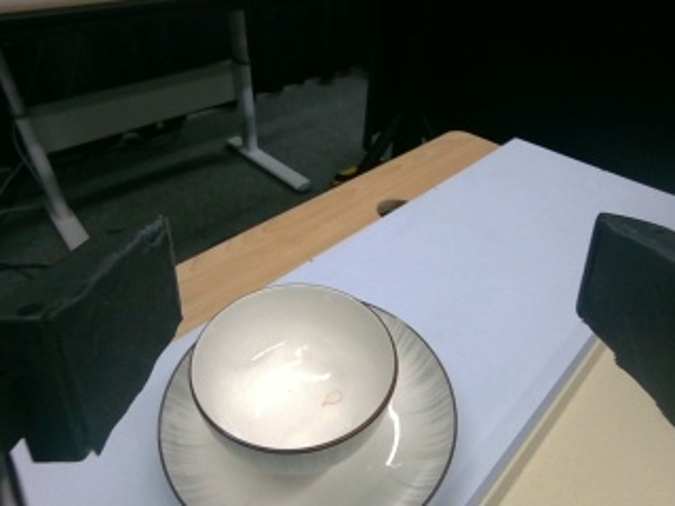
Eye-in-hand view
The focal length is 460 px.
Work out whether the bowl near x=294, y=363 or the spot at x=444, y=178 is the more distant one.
The spot at x=444, y=178
